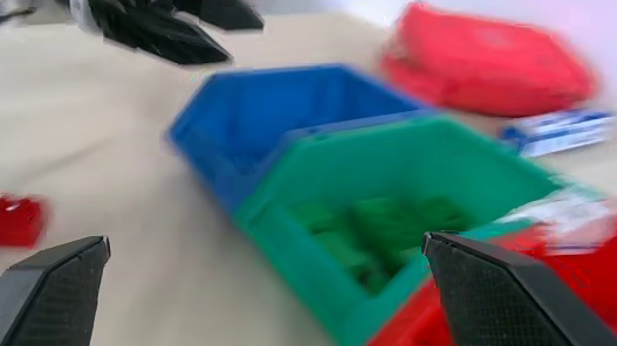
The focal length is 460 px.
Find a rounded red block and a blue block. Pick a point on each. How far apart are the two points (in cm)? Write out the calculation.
Rounded red block: pixel (14, 223), depth ≈ 28.0 cm
Blue block: pixel (238, 125), depth ≈ 38.3 cm
Offset across the image ≈ 15.5 cm
Depth offset = 38.3 - 28.0 = 10.3 cm
Distance = √(offset across the image² + depth offset²) = √(15.5² + 10.3²) = 18.6 cm
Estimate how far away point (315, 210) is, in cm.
29.6
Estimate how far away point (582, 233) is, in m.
0.240
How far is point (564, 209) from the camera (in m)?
0.241
